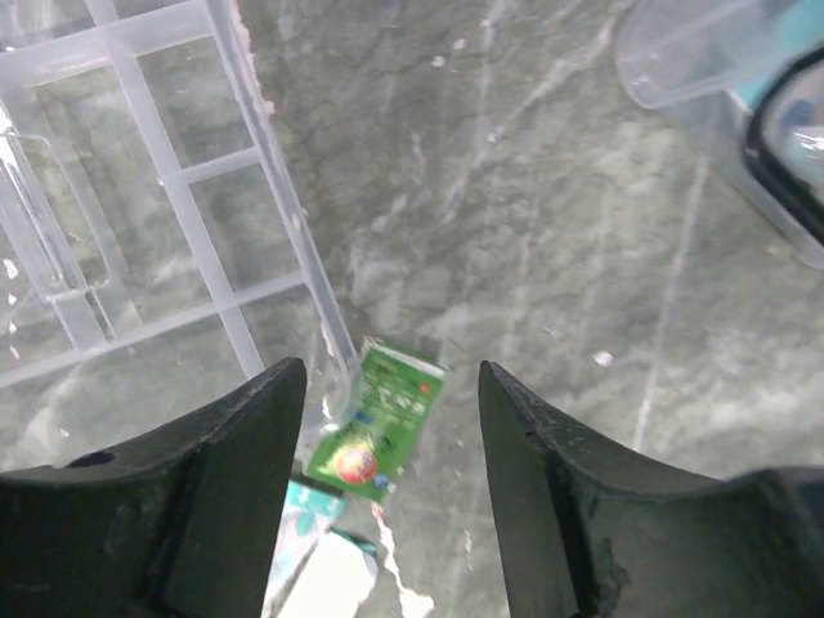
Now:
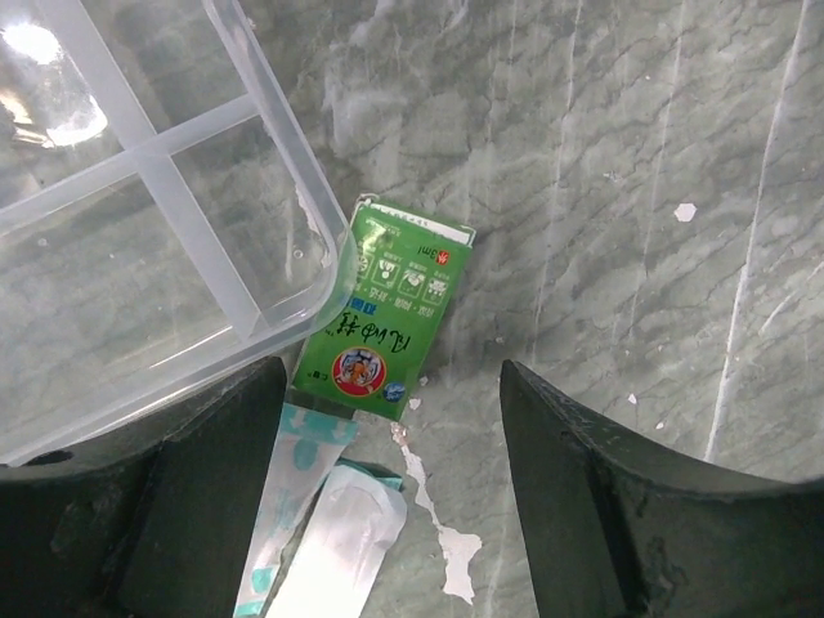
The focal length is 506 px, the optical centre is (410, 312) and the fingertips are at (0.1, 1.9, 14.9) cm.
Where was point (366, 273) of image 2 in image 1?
[369, 396]
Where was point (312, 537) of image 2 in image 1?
[300, 590]
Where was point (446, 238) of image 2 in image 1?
[427, 374]
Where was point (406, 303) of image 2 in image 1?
[395, 418]
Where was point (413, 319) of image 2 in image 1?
[399, 430]
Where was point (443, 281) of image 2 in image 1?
[423, 404]
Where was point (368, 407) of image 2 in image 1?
[359, 492]
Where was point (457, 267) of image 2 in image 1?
[433, 394]
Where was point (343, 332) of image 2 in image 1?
[347, 436]
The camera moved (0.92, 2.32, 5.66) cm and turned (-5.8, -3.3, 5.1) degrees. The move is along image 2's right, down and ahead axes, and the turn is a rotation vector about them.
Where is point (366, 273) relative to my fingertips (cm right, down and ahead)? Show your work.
Match in image 1: (369, 396)
Lens distortion: small
With the camera's turn undone = (369, 396) rotated by (5.8, 3.3, -5.1) degrees = (404, 346)
Shift in y = 346 - 273 = 73 px
Pixels from centre = 346 - 312 = 34 px
Depth = (focal length * move down - pixels from centre * move ahead) / shift = (506 * 2.32 - 34 * 5.66) / 73 = (1173.92 - 192.44) / 73 = 981.48 / 73 = 13.4 cm
Right of the camera = (x - centre x) * depth / focal length = (366 - 410) * 13.4 / 506 = -1.2 cm
Down from the camera = (y - centre y) * depth / focal length = (273 - 312) * 13.4 / 506 = -1.0 cm
Offset = (right, down, depth) - fingertips = (-1.2, -1.0, 13.4) - (0.1, 1.9, 14.9) = (-1.3, -2.9, -1.5) cm
Between the fingers? no
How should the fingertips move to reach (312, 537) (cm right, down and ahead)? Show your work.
Match in image 1: (300, 590)
Lens distortion: small
With the camera's turn undone = (300, 590) rotated by (5.8, 3.3, -5.1) degrees = (356, 531)
Shift in x = 356 - 312 = 44 px
Pixels from centre = 356 - 410 = -54 px
Depth = (focal length * move right - pixels from centre * move ahead) / shift = (506 * 0.92 - (-54) * 5.66) / 44 = (465.52 - (-305.64)) / 44 = 771.16 / 44 = 17.5 cm
Right of the camera = (x - centre x) * depth / focal length = (312 - 410) * 17.5 / 506 = -3.4 cm
Down from the camera = (y - centre y) * depth / focal length = (537 - 312) * 17.5 / 506 = 7.8 cm
Offset = (right, down, depth) - fingertips = (-3.4, 7.8, 17.5) - (0.1, 1.9, 14.9) = (-3.5, 5.9, 2.6) cm
Between the fingers? no
